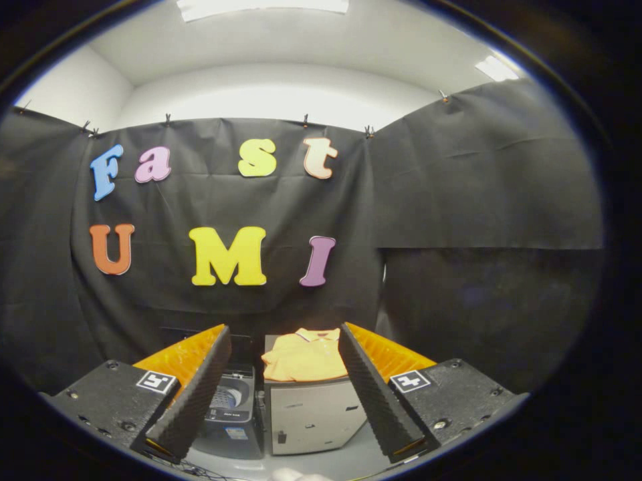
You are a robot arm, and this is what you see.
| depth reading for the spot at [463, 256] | 687 millimeters |
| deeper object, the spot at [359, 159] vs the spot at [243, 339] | the spot at [359, 159] |
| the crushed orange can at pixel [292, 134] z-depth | no crushed orange can in view |
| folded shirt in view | yes |
